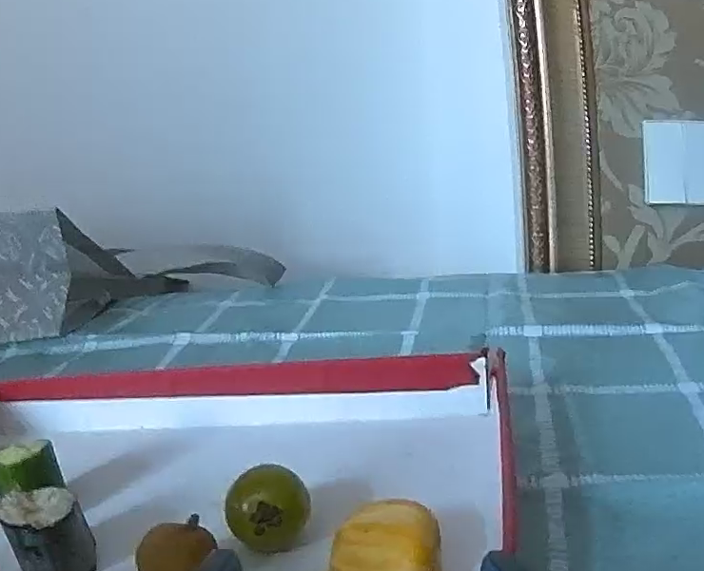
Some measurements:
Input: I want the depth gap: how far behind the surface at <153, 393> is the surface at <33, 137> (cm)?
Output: 48.4 cm
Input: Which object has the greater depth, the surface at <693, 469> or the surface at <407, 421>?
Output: the surface at <407, 421>
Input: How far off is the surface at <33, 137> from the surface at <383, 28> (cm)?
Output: 48.0 cm
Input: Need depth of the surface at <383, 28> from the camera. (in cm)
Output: 79.0 cm
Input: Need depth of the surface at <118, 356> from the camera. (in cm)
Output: 54.5 cm
